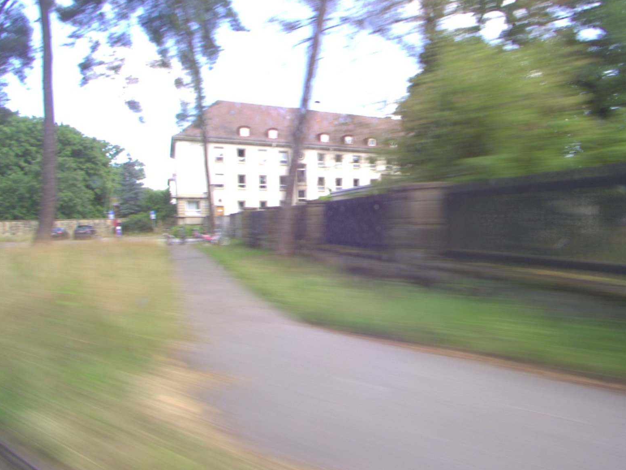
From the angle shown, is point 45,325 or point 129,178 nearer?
point 45,325

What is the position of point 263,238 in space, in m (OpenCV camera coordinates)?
(-2.44, 0.16, 20.06)

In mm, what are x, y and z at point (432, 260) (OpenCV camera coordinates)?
(2300, 471, 7488)

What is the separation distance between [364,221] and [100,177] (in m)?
85.0

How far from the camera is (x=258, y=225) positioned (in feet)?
73.7

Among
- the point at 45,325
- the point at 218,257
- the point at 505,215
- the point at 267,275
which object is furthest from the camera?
the point at 218,257

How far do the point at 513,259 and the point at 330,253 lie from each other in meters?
6.55

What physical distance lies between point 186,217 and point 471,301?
5206 cm

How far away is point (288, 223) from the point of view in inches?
538

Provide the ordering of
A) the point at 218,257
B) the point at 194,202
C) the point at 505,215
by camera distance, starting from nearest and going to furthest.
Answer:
the point at 505,215 < the point at 218,257 < the point at 194,202

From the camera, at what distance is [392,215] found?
27.7 ft

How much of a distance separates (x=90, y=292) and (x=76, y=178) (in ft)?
220

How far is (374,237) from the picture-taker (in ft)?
31.9

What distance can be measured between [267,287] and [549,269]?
4.90m

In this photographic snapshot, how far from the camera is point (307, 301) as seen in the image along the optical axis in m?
6.21

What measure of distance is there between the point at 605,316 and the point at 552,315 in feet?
2.28

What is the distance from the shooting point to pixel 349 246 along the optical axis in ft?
36.6

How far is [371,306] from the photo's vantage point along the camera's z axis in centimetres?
568

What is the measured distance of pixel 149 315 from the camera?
4769mm

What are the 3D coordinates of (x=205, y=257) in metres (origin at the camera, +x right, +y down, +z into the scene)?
(-4.26, 0.85, 16.20)

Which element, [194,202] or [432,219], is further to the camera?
[194,202]

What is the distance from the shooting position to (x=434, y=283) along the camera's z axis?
7.03m

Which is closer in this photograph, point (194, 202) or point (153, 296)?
point (153, 296)
